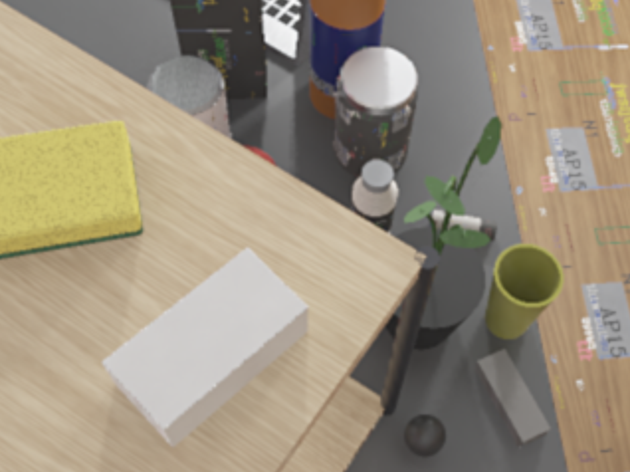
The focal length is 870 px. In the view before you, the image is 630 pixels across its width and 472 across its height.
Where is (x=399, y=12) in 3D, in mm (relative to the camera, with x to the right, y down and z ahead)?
(105, -274, 1085)

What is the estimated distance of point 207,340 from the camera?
0.49m

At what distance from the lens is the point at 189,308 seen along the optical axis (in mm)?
503

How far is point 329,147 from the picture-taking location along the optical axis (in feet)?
3.24

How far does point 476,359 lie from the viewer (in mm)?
866

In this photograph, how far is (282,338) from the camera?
1.668 ft

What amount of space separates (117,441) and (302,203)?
0.19m

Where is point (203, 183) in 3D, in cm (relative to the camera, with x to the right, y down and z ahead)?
(-7.3, -3.4, 58.7)

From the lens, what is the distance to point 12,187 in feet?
1.81

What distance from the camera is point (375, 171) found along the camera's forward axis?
0.84m

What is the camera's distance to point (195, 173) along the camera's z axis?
0.59m
